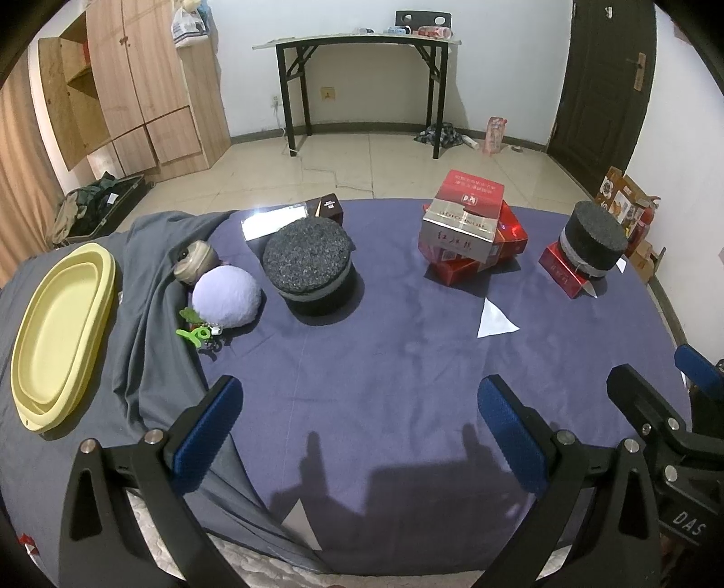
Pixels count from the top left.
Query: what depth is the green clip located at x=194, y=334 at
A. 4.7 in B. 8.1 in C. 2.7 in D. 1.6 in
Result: B.
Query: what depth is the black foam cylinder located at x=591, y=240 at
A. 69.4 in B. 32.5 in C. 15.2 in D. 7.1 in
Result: D.
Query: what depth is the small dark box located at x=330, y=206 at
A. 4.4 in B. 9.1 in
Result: B.
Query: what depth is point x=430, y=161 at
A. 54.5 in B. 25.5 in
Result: A.
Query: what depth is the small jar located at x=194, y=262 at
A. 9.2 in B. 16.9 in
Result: A.
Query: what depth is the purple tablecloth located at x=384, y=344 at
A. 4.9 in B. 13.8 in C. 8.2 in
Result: C.
